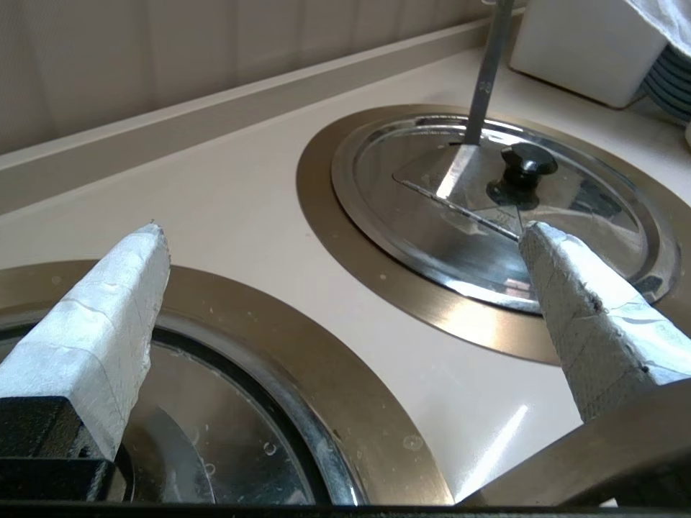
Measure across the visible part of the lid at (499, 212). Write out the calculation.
Actual span ≈ 24.3 cm
Edges: (332, 164), (678, 265)
Span in pixels = √((678 − 332)² + (265 − 164)²) = 360 px
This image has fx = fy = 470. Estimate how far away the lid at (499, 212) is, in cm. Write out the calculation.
Distance = focal length × actual span / span in pixels = 470 × 24.3 / 360 = 31.7 cm
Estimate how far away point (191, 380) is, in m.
0.210
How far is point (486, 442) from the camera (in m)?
0.203
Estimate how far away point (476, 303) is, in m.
0.264
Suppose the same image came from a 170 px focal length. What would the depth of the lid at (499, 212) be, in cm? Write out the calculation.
Distance = focal length × actual span / span in pixels = 170 × 24.3 / 360 = 11.5 cm
